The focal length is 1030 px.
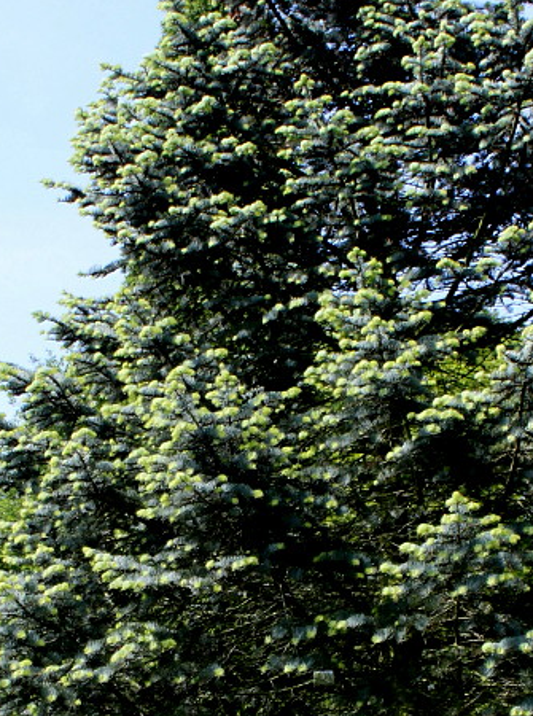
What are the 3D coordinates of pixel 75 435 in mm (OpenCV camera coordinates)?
(-1360, 557, 7482)

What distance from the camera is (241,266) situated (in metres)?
8.94

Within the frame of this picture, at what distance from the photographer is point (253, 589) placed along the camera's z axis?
734 cm

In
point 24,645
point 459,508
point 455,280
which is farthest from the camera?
point 455,280

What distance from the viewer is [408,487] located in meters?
7.73

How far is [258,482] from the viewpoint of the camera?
6.83 m

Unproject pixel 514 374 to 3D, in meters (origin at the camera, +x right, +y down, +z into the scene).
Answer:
(1.60, 0.10, 6.53)

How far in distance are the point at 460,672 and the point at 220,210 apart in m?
4.11

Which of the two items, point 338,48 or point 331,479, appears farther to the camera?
point 338,48

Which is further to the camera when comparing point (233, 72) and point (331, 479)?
point (233, 72)

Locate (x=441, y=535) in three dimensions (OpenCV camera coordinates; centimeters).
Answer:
(109, 111, 632)

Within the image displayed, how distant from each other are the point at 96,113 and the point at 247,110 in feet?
4.47

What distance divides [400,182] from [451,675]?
3945 mm

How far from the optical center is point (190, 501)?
664cm

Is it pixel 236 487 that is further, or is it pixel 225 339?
pixel 225 339

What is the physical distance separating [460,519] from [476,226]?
12.4 feet

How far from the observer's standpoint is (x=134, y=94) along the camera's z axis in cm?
979

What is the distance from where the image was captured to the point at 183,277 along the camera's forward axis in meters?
9.04

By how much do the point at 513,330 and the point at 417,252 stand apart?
3.56ft

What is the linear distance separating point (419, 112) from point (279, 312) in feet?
6.58

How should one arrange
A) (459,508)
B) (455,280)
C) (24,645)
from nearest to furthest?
(459,508)
(24,645)
(455,280)

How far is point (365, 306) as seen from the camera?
6938 millimetres

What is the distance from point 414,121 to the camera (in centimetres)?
866
